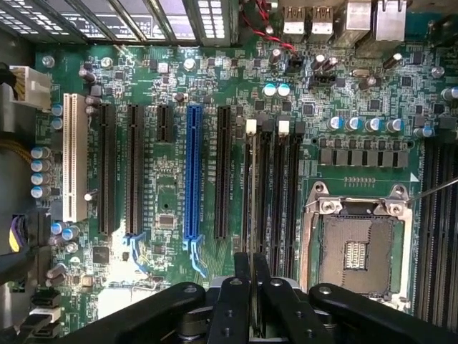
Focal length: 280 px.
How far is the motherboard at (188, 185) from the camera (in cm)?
19.9
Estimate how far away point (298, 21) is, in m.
0.18
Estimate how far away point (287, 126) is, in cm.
17.8
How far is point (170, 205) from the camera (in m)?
0.20
